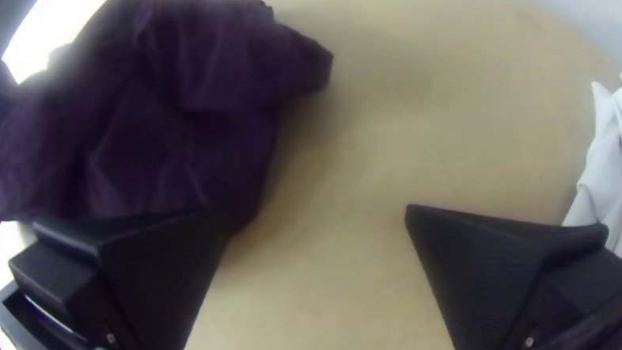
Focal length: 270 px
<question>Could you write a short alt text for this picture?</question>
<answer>A black two-fingered gripper hovers over a tan surface with a crumpled dark purple cloth on it.</answer>
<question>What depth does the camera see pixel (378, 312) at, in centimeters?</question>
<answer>13.5 cm</answer>
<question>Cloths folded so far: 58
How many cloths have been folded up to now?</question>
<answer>So far, 58 cloths have been folded.</answer>
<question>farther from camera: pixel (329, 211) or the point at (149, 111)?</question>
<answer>Pixel (329, 211)</answer>
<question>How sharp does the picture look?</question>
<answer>Soft and somewhat blurry.</answer>
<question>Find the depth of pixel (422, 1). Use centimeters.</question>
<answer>17.8 cm</answer>
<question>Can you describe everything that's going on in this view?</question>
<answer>Two black, ridged gripper fingers reach in from the bottom corners over a plain tan surface. A crumpled dark purple cloth lies at the upper left, and part of a white cloth shows at the right edge.</answer>
